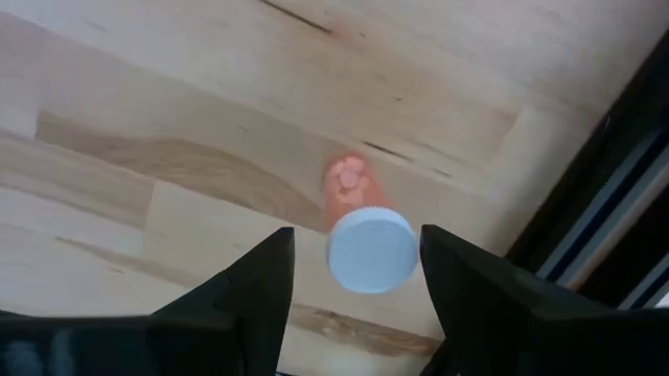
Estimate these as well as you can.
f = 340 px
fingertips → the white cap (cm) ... 1.6
